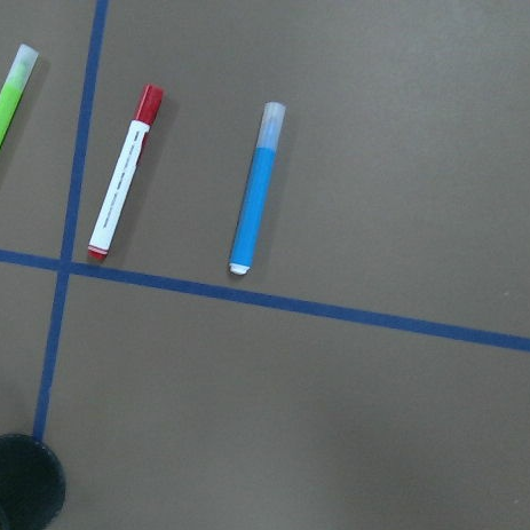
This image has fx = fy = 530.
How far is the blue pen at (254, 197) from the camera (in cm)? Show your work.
Physical size ≈ 12.8 cm
Opposite edges: (237, 274), (276, 102)
Size in pixels = √((276 - 237)² + (274 - 102)²) = 176 px
Distance from the camera = focal length · physical size / size in pixels = 530 · 12.8 / 176 = 38.5 cm
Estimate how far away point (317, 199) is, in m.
0.385
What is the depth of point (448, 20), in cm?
37.0
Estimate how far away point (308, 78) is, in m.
0.385
